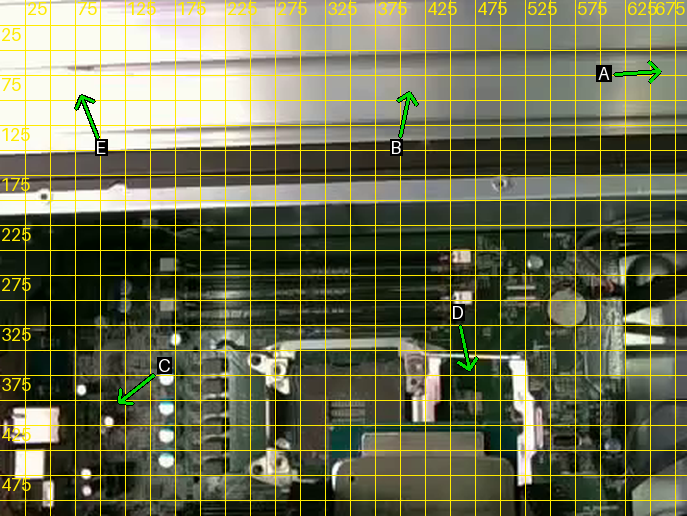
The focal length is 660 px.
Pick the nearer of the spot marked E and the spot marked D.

spot marked D

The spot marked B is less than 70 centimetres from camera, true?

Yes

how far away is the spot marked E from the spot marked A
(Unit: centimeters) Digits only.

33.6

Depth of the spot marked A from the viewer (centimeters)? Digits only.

36.3

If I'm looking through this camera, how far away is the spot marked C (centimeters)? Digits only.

34.7

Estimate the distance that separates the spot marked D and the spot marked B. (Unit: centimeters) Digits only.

16.0

